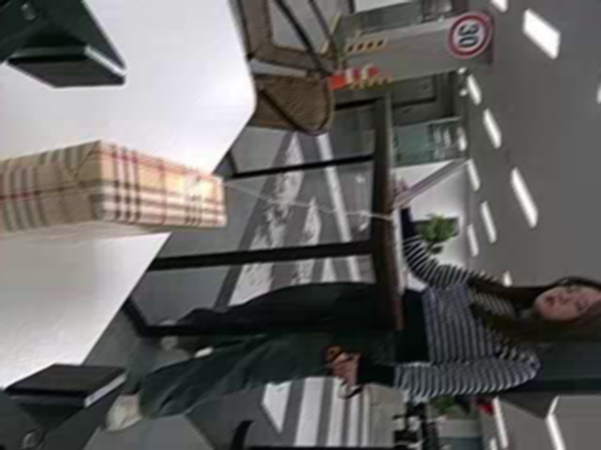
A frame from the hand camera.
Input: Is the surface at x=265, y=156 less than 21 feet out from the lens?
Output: yes
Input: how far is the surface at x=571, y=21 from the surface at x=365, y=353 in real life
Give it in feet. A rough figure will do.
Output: 14
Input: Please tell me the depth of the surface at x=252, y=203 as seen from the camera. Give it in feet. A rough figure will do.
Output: 9
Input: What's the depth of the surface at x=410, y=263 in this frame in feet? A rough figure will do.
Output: 5
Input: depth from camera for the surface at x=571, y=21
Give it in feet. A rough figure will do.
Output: 13
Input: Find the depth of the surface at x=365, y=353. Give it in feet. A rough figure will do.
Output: 4
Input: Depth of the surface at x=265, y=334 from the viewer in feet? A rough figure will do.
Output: 5
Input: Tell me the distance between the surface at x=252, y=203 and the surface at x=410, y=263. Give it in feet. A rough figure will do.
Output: 5
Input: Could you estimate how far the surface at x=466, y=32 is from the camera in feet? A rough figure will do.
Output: 14
